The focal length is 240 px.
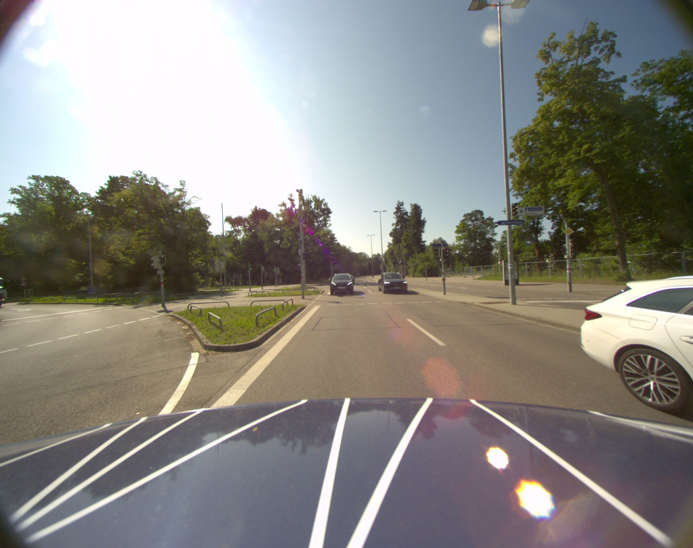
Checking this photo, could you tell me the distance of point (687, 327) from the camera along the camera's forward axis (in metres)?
2.55

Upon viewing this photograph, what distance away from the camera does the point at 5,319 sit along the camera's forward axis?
13.9 m

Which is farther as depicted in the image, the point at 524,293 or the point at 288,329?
the point at 524,293

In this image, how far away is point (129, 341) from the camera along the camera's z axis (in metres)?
6.98

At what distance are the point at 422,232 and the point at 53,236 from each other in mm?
85267

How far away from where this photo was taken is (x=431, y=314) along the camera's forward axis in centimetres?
967

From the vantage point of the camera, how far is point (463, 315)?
30.1 feet

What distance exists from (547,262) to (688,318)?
3596 cm

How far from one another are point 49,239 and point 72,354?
62.5 m

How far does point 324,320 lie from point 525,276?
31971 millimetres

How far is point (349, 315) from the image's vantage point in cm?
1005

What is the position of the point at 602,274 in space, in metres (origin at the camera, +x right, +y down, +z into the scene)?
(22.98, -0.17, 21.95)

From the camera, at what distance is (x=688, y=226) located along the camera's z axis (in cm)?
1720

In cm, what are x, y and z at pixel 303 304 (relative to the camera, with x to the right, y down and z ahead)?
(-257, 158, 1411)

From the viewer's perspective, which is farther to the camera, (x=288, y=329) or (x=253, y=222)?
(x=253, y=222)

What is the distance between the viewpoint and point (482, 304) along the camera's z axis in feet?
36.5

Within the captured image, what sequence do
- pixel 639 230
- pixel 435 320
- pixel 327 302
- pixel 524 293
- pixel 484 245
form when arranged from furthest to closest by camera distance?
pixel 484 245
pixel 639 230
pixel 524 293
pixel 327 302
pixel 435 320

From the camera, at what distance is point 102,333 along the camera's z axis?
848cm

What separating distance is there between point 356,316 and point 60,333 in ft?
35.3

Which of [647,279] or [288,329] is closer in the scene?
[288,329]

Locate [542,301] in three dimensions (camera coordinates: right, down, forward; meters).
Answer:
(3.39, 0.43, 4.25)

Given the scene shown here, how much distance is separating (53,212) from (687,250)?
87.1 meters

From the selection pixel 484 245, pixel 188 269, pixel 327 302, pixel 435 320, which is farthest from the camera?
pixel 484 245
